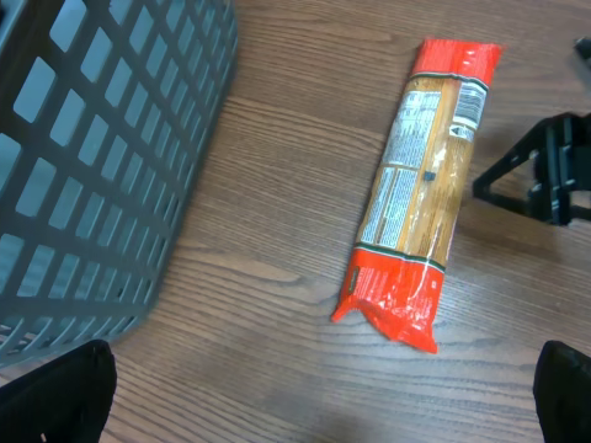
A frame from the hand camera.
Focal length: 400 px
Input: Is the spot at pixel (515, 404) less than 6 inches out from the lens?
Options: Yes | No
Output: No
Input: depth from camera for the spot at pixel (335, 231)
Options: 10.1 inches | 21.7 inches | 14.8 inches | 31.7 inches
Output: 14.8 inches
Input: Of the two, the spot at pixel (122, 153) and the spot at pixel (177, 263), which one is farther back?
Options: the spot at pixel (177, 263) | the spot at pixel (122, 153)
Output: the spot at pixel (177, 263)
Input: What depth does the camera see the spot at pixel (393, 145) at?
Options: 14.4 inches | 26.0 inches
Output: 14.4 inches
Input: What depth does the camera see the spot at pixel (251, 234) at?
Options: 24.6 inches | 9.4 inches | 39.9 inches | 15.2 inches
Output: 15.2 inches
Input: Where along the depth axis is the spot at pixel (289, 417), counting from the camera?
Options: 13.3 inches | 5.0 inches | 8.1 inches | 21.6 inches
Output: 13.3 inches
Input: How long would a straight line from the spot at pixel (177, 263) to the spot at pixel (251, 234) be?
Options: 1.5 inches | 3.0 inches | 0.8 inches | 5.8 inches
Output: 3.0 inches
